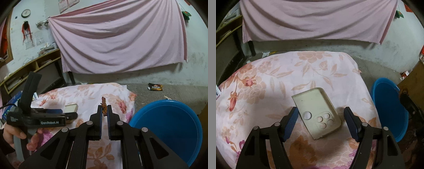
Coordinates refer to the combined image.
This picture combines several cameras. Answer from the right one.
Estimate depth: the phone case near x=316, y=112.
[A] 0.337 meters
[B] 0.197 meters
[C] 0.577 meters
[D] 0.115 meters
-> D
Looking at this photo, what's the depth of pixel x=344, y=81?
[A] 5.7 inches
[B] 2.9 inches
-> A
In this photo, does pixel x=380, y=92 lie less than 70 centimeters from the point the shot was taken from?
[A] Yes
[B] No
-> A
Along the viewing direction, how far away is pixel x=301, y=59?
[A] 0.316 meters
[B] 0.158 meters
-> B
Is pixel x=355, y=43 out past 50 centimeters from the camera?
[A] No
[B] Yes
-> B
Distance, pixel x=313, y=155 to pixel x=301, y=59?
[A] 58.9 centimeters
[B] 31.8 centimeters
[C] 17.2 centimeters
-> C
